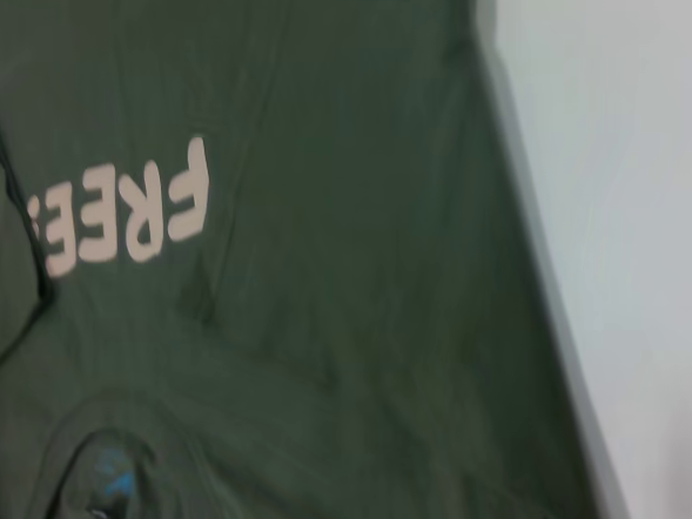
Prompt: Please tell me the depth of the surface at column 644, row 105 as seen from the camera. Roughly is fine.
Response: It's 8 in away.

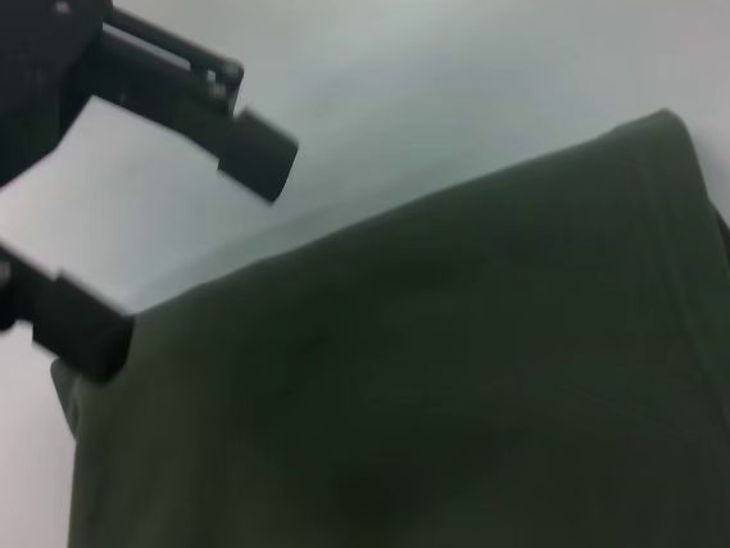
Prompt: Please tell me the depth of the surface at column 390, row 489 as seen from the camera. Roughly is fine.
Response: It's 9 in away.

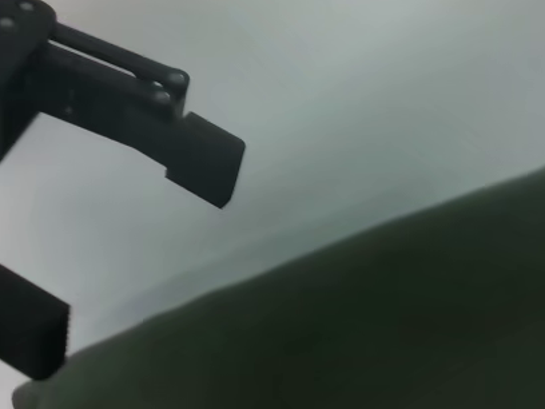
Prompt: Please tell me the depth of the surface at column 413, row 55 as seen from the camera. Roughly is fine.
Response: It's 13 in away.

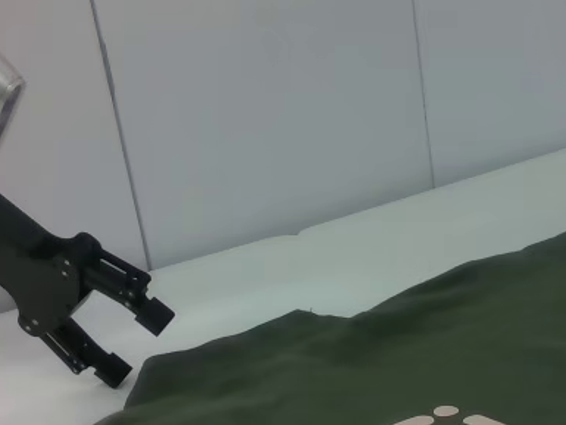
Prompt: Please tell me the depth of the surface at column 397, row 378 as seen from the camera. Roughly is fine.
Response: It's 20 in away.

